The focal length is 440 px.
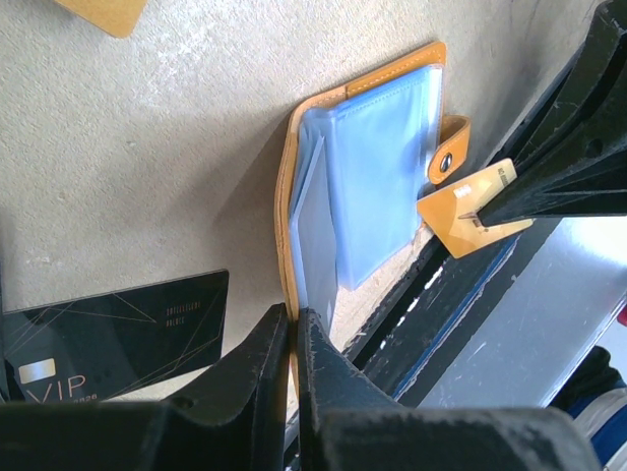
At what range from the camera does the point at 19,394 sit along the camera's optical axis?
0.158 meters

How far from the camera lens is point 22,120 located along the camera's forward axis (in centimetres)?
12.2

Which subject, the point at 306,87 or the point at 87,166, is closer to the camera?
the point at 87,166

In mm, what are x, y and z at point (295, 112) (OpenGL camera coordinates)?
(-7, 48, -170)

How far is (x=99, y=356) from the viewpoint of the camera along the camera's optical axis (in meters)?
0.171

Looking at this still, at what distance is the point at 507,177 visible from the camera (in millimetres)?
232

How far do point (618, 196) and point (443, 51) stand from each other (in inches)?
4.76

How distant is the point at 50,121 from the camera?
4.94 inches

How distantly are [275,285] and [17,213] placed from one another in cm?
11.4

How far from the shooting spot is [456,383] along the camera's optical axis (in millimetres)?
404

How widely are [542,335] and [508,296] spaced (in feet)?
0.539

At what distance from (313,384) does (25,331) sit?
119mm

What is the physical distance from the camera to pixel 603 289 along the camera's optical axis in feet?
1.887

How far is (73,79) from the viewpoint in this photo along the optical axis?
124 mm

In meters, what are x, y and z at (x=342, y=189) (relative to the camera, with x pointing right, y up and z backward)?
(0.013, 0.020, -0.189)

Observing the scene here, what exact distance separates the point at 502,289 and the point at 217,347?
0.258 meters

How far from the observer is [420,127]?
0.205 metres

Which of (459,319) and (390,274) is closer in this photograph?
(390,274)

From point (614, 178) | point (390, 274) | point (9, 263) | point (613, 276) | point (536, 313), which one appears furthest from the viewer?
point (613, 276)

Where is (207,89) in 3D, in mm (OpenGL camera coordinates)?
(-36, 49, -148)

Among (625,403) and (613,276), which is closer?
(613,276)

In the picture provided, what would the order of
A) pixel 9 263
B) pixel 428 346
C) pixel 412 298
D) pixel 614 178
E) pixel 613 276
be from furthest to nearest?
pixel 613 276, pixel 428 346, pixel 412 298, pixel 614 178, pixel 9 263

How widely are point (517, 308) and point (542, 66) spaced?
0.232 meters
